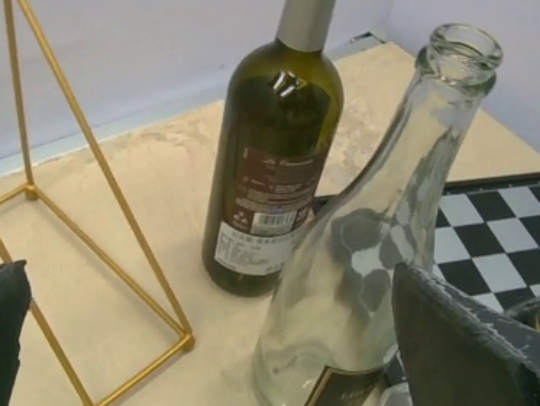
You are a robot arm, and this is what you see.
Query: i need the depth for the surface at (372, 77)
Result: 74.2 centimeters
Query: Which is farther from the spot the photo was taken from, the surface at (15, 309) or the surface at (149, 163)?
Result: the surface at (149, 163)
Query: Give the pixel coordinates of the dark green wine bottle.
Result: (278, 155)
